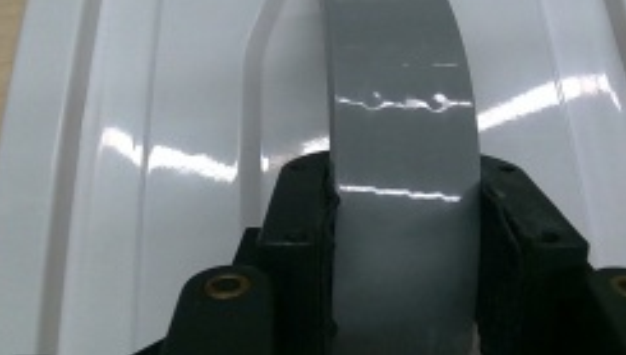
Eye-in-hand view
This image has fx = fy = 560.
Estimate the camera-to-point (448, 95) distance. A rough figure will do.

8 cm

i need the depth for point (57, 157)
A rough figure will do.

13 cm

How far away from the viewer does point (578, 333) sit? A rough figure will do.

7 cm

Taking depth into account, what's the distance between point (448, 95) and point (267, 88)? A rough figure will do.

7 cm

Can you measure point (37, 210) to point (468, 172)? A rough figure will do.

10 cm

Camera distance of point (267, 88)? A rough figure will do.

15 cm

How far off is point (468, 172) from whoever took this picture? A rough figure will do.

8 cm

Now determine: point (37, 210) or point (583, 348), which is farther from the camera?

point (37, 210)

